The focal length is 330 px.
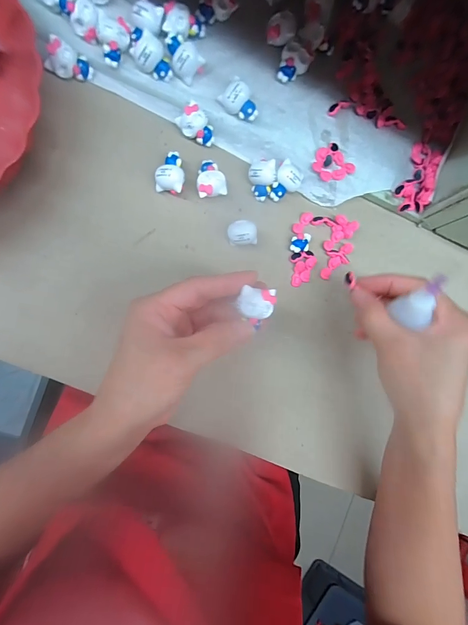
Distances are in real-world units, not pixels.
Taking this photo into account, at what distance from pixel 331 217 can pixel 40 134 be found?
0.895 ft

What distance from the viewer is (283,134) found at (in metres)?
0.31

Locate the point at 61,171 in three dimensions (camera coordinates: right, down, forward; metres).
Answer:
(-0.150, -0.122, 0.288)

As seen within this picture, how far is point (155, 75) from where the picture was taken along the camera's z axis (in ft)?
0.95

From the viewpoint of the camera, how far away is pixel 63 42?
27.0cm

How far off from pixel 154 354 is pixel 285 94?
0.869ft

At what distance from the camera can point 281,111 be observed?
305mm

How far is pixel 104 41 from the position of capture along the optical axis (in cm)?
27.0

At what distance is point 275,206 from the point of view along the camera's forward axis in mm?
317

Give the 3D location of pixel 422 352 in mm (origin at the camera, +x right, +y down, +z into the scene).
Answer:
(125, 26, 219)

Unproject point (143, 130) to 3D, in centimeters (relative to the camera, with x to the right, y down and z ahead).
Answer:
(-8.3, -16.6, 30.2)

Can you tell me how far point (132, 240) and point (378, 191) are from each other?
0.773 ft

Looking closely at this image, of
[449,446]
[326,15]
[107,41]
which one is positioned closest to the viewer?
[449,446]

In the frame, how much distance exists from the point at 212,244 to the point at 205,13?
0.645 ft

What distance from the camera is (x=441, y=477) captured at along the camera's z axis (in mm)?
232

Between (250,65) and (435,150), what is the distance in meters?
0.19

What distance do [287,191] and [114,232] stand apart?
0.16 metres

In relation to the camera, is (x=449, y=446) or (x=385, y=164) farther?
(x=385, y=164)

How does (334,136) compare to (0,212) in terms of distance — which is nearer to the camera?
(0,212)

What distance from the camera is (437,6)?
0.33 meters

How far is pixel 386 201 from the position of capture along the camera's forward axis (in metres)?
0.32

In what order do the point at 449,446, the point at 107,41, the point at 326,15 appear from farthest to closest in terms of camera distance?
1. the point at 326,15
2. the point at 107,41
3. the point at 449,446
